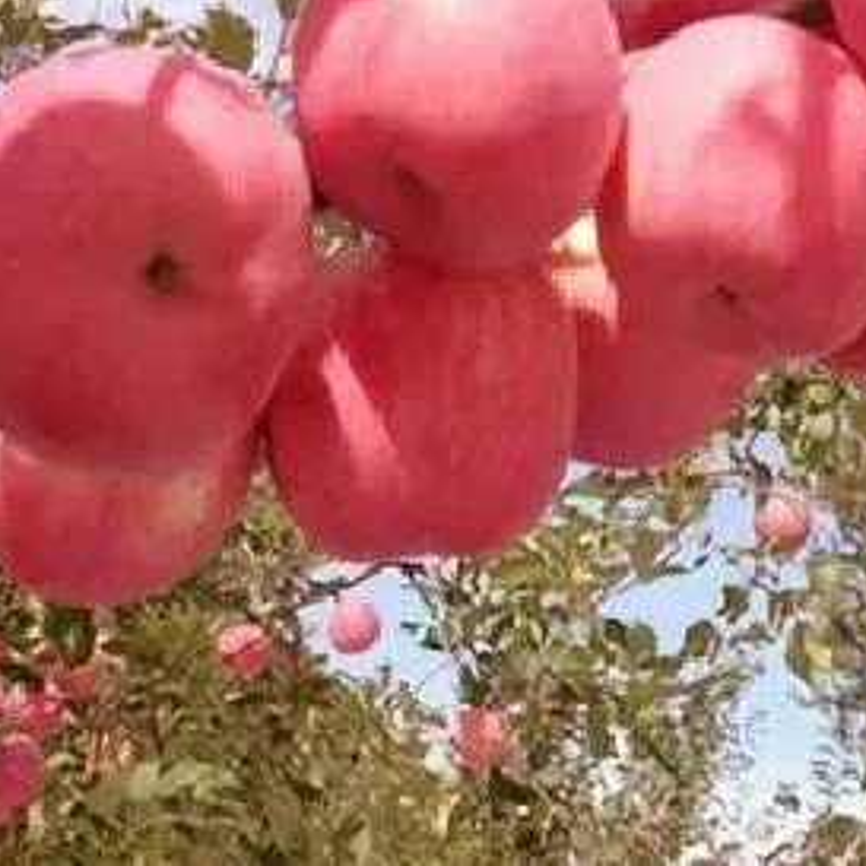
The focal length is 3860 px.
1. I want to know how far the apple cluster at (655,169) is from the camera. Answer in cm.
82.2 cm
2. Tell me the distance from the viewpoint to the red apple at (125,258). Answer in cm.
79.0 cm
